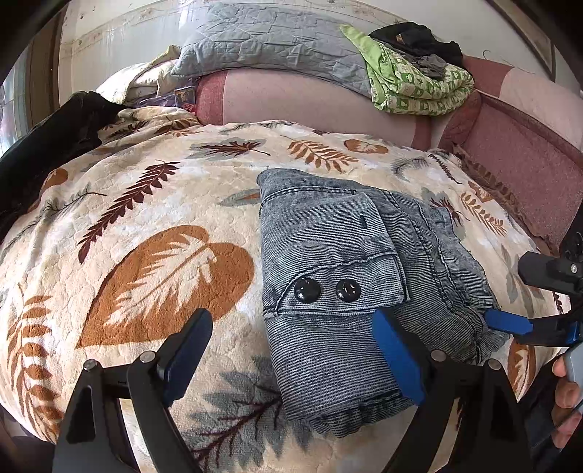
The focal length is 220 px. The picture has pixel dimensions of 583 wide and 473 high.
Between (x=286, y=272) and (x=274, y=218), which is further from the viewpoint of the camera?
(x=274, y=218)

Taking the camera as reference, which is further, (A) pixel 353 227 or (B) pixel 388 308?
(A) pixel 353 227

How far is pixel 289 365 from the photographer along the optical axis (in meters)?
0.092

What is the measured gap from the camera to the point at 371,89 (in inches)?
19.42

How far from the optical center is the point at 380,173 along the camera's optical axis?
12.16 inches

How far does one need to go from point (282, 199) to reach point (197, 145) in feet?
1.022

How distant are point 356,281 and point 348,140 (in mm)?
496

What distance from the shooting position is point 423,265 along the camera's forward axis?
0.444 feet

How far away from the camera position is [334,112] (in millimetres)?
558

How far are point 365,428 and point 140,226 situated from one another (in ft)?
0.842

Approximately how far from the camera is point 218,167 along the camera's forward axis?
0.985ft

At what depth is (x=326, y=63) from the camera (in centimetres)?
46.3

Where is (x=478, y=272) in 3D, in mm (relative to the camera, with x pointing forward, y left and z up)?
(151, -173, -20)

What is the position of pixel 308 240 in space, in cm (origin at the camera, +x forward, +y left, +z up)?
(14.0, -1.1, 0.6)

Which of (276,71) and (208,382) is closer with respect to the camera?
(208,382)

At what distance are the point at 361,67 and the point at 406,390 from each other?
2.361ft

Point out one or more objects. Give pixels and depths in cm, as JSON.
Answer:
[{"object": "grey ribbed denim pants", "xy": [349, 276], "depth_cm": 12.1}, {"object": "leaf-print fleece blanket", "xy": [145, 226], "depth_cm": 19.4}]

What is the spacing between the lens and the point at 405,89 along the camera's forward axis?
1.400 ft
